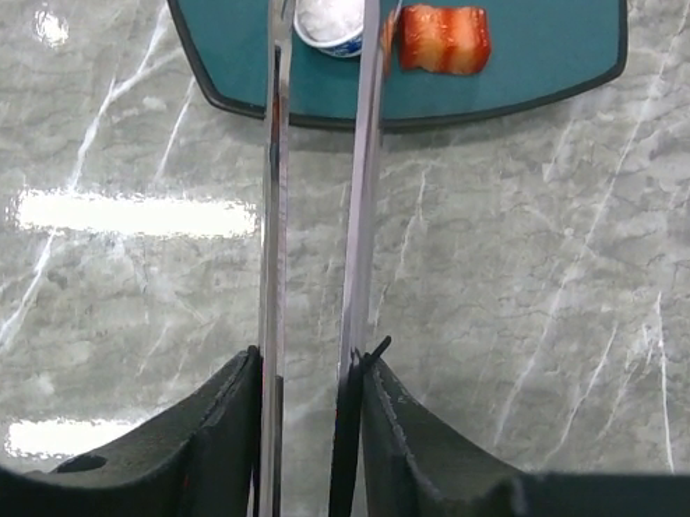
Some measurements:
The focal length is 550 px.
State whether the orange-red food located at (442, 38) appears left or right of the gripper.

Right.

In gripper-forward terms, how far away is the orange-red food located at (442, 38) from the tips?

Approximately 0.12 m.

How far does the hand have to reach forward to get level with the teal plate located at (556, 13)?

Approximately 0.15 m.

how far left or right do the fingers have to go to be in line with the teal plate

0.10 m to the right.

